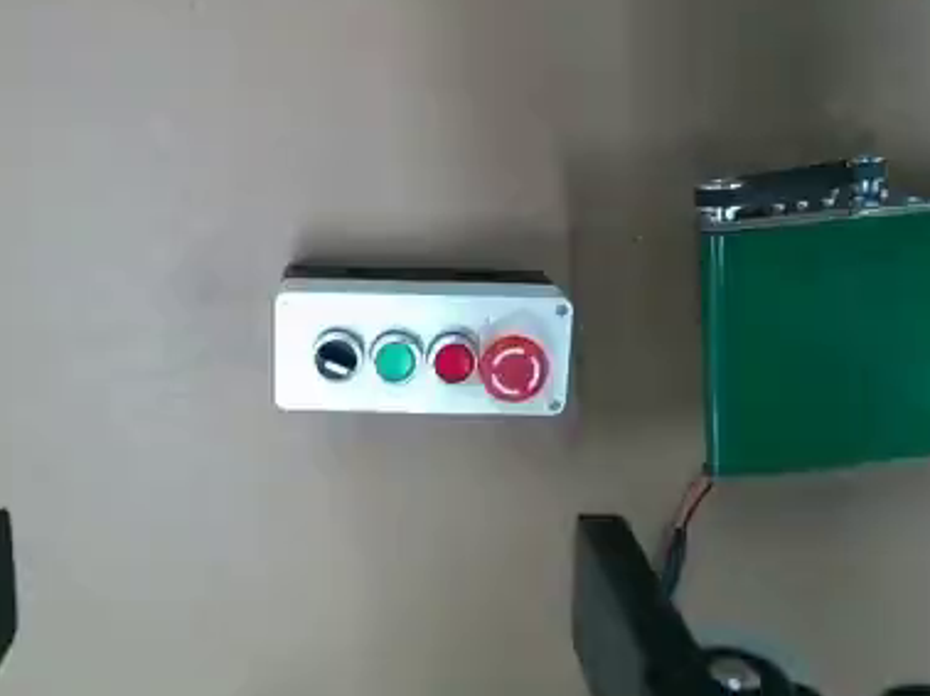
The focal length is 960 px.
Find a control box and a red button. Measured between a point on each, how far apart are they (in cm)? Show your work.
Control box: pixel (372, 340), depth: about 54.6 cm
Red button: pixel (512, 367), depth: about 53.0 cm
Offset in the image plane: about 7.8 cm
Depth offset = 54.6 - 53.0 = 1.6 cm
Distance = sqrt(offset in the image plane^2 + depth offset^2) = sqrt(7.8^2 + 1.6^2) = 8.0 cm
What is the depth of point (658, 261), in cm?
61.1
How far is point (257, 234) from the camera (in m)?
0.604
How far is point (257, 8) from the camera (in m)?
0.579
